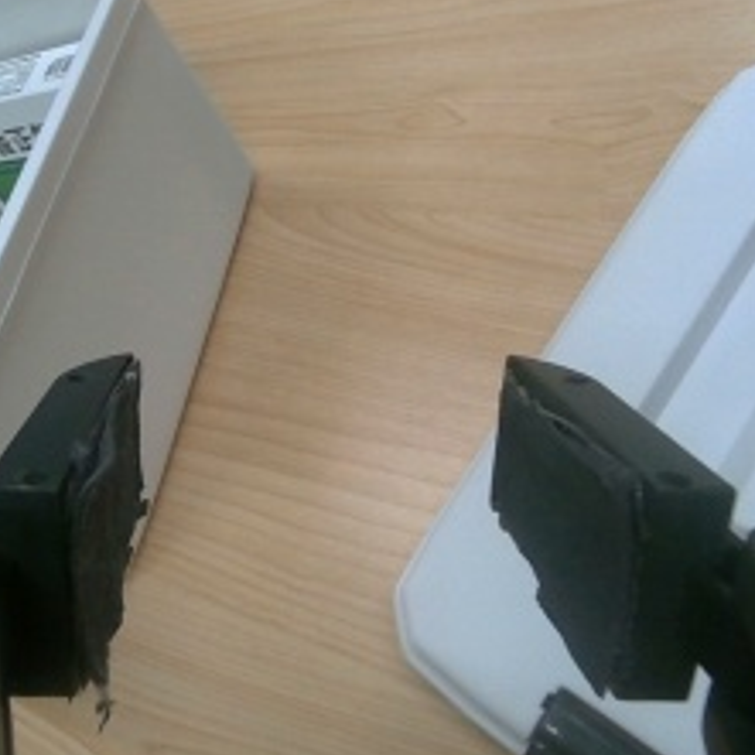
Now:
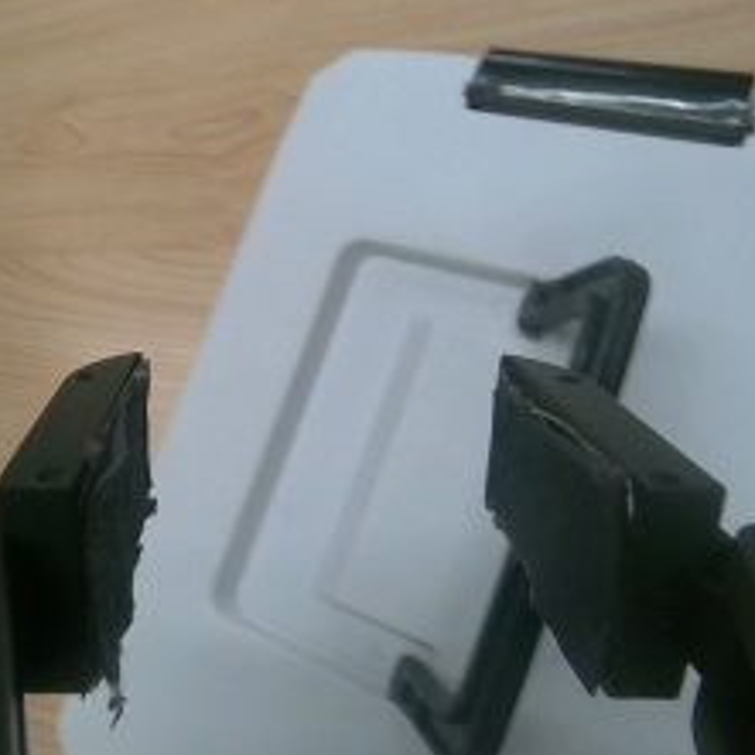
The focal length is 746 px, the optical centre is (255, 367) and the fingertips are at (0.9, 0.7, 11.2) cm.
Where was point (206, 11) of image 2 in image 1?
[602, 26]
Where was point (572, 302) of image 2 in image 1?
out of view
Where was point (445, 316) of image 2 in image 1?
out of view
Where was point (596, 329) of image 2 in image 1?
out of view
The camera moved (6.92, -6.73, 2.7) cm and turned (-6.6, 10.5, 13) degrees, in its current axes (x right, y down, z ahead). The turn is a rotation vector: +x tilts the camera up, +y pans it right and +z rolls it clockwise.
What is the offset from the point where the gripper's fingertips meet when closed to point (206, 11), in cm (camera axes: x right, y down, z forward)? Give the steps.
Match in image 1: (602, 26)
Lens distortion: small
Corrected for the turn = (602, 26) rotated by (6.6, -10.5, -13) degrees = (371, -116)
Shift in x = 371 - 206 = 165 px
Pixels from centre = 371 - 255 = 116 px
Depth = (focal length * move right - pixels from centre * move ahead) / shift = (746 * 6.92 - 116 * 2.7) / 165 = (5162.32 - 313.2) / 165 = 4849.12 / 165 = 29.4 cm
Right of the camera = (x - centre x) * depth / focal length = (206 - 255) * 29.4 / 746 = -1.9 cm
Down from the camera = (y - centre y) * depth / focal length = (11 - 367) * 29.4 / 746 = -14.0 cm
Offset = (right, down, depth) - fingertips = (-1.9, -14.0, 29.4) - (0.9, 0.7, 11.2) = (-2.8, -14.7, 18.2) cm
Between the fingers? no
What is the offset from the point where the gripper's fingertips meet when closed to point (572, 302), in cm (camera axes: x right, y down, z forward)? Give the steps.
Match in image 1: out of view, so can't triangulate
Estimated depth ~ 16.1 cm
Right of the camera = (x - centre x) * depth / focal length = (572 - 255) * 16.1 / 746 = 6.8 cm
Down from the camera = (y - centre y) * depth / focal length = (302 - 367) * 16.1 / 746 = -1.4 cm
Offset = (right, down, depth) - fingertips = (6.8, -1.4, 16.1) - (0.9, 0.7, 11.2) = (5.9, -2.1, 4.9) cm
Between the fingers? no
